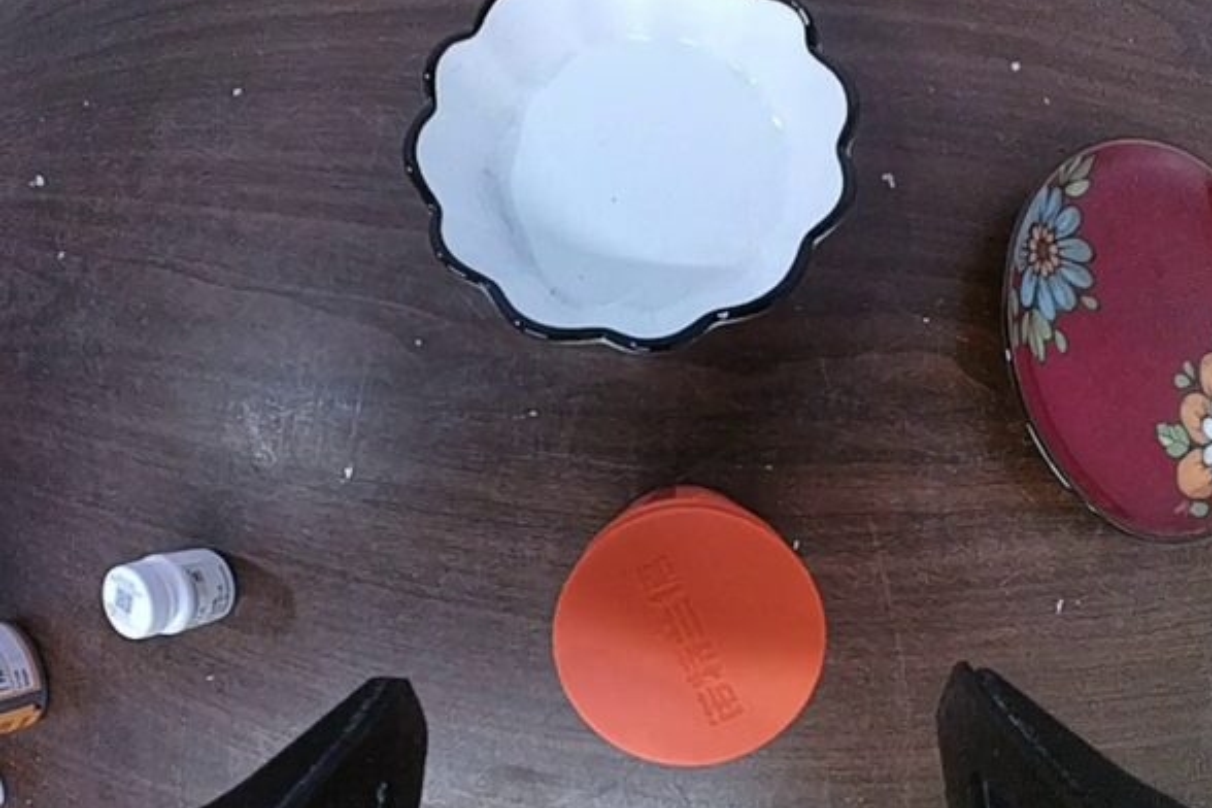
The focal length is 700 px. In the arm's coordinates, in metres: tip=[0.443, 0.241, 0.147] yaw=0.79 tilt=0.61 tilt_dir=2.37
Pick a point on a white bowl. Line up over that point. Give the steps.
White bowl: at (625, 151)
Where the gripper would land: (682, 672)
Offset right in the image ≈ -0.018 m
Offset up in the image ≈ 0.151 m
Image right, in the arm's axes = (cos(yaw), sin(yaw)) = (cos(0.79), sin(0.79)) = (0.704, 0.710)
Image up, in the arm's axes = (-sin(yaw), cos(yaw)) = (-0.710, 0.704)
Move = offset right × image right + offset up × image up = -0.018 × (0.704, 0.710) + 0.151 × (-0.710, 0.704) = (-0.120, 0.094) m
Target = tip + move = (0.443, 0.241) + (-0.120, 0.094) = (0.323, 0.335) m
Length of the move = √((-0.120)² + 0.094²) = 0.152 m
Lined up before the move (within 0.02 m)? 0.152 ≥ 0.02, so no
